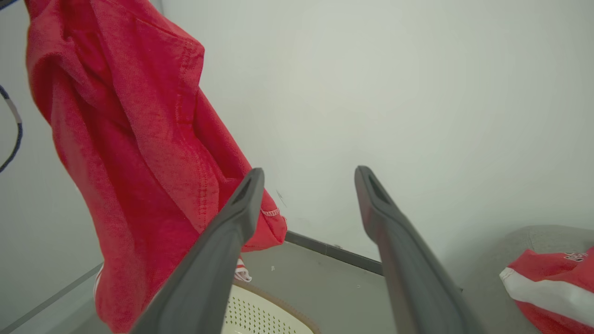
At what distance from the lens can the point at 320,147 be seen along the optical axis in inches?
20.31

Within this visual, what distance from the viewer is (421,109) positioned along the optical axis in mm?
423

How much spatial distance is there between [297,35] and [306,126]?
0.584 feet

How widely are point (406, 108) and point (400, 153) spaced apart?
0.086m

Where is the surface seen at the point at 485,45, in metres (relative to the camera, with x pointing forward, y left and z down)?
(0.356, -0.299, -0.222)

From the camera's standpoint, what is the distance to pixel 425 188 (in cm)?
46.8

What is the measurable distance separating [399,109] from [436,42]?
118 mm

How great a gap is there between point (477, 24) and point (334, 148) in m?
0.308

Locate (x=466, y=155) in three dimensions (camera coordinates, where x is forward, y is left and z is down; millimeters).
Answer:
(426, -315, -55)

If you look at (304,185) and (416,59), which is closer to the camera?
(416,59)

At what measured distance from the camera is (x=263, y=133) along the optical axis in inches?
21.74

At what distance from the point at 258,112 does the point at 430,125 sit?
0.363 m

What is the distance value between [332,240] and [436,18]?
478 mm

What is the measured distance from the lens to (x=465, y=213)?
1.499 ft

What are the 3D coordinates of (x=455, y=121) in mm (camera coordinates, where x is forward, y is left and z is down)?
(412, -284, -115)

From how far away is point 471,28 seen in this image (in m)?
0.353

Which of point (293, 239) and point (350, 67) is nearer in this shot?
point (350, 67)

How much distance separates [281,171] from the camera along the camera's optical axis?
565 millimetres

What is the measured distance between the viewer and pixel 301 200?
0.569m

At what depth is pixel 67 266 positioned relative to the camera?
0.539m
